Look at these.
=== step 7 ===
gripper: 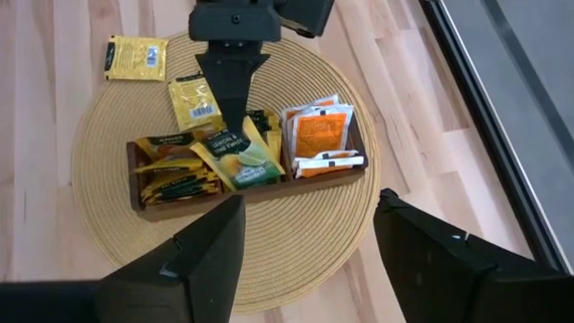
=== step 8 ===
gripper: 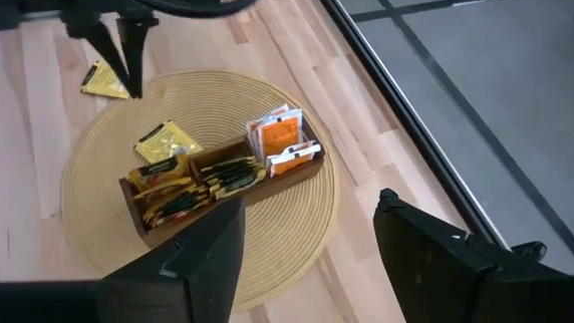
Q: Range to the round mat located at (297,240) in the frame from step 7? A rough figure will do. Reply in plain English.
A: Relative to the camera, the round mat located at (297,240) in the frame from step 7 sits at a depth of 38 centimetres.
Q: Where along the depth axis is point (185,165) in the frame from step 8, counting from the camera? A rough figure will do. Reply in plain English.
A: From the look of it, point (185,165) in the frame from step 8 is 39 centimetres from the camera.
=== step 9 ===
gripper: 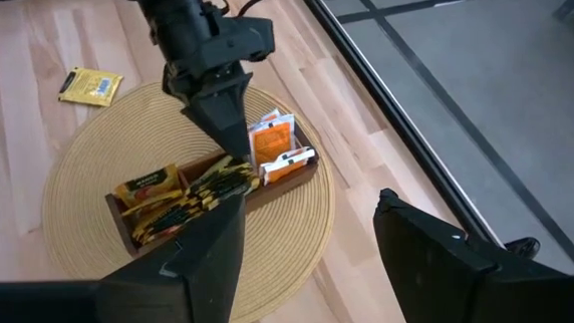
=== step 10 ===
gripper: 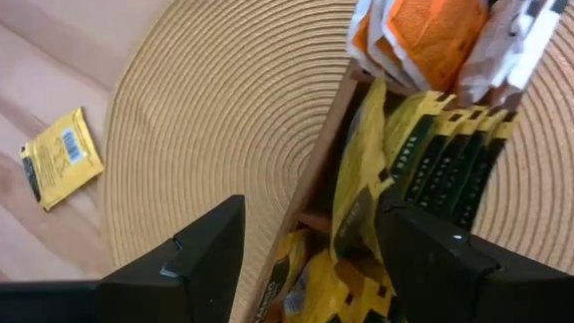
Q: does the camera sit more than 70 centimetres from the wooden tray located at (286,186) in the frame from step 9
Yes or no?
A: No.
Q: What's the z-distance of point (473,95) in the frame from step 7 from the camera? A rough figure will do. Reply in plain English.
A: The camera is separated from point (473,95) in the frame from step 7 by 45 centimetres.
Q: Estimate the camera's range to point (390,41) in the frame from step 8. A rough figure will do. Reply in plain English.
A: In camera coordinates, point (390,41) in the frame from step 8 has a depth of 196 centimetres.
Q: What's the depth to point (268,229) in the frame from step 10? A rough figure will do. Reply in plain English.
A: From where the picture was taken, point (268,229) in the frame from step 10 is about 22 centimetres away.
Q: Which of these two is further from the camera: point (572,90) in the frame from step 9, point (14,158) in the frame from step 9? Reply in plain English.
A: Out of point (572,90) in the frame from step 9 and point (14,158) in the frame from step 9, the one further from the camera is point (572,90) in the frame from step 9.
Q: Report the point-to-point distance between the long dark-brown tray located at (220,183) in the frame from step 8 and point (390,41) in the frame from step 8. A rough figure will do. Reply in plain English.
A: The distance separating the long dark-brown tray located at (220,183) in the frame from step 8 and point (390,41) in the frame from step 8 is roughly 189 centimetres.
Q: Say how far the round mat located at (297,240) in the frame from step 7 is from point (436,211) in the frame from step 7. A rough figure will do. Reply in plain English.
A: The distance of the round mat located at (297,240) in the frame from step 7 from point (436,211) in the frame from step 7 is about 18 centimetres.
